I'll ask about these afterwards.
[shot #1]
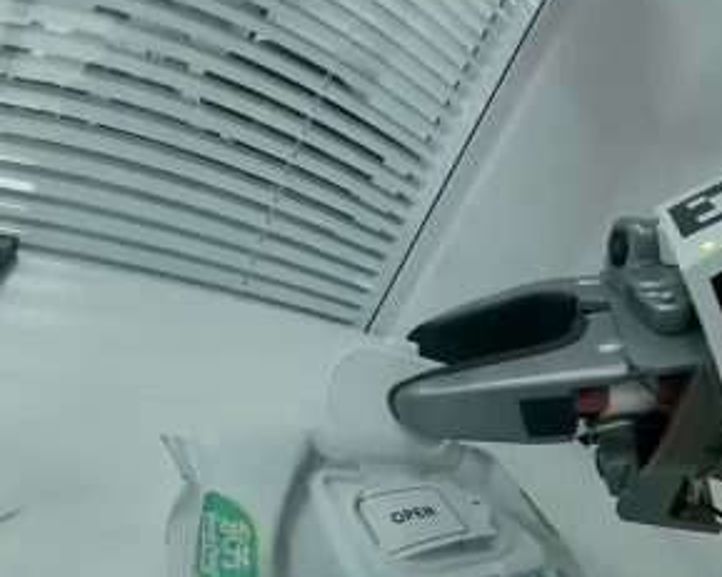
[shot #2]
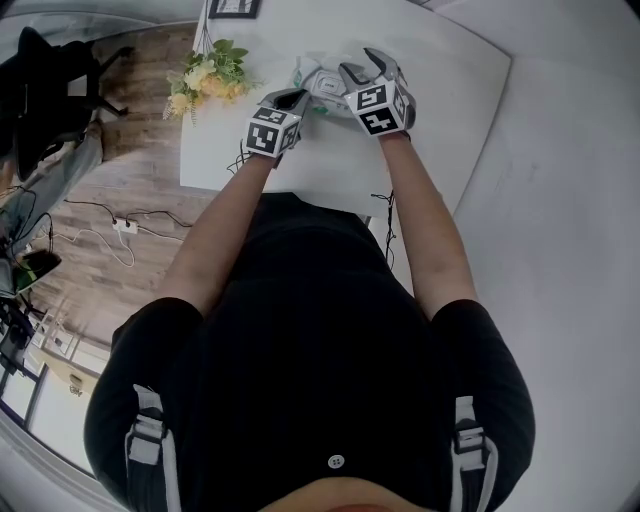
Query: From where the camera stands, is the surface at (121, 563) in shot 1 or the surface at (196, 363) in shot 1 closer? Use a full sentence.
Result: Comparing the surface at (121, 563) in shot 1 with the surface at (196, 363) in shot 1, the nearer to the camera is the surface at (121, 563) in shot 1.
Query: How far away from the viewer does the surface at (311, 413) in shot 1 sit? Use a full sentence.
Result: The scene depth at the surface at (311, 413) in shot 1 is 0.252 m.
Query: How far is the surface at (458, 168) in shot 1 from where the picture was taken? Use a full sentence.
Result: In camera coordinates, the surface at (458, 168) in shot 1 has a depth of 0.481 m.
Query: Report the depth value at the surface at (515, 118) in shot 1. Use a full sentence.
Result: In camera coordinates, the surface at (515, 118) in shot 1 has a depth of 0.478 m.
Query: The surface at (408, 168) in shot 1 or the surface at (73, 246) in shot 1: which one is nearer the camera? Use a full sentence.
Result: The surface at (408, 168) in shot 1 and the surface at (73, 246) in shot 1 differ in depth, and the closer of them is the surface at (73, 246) in shot 1.
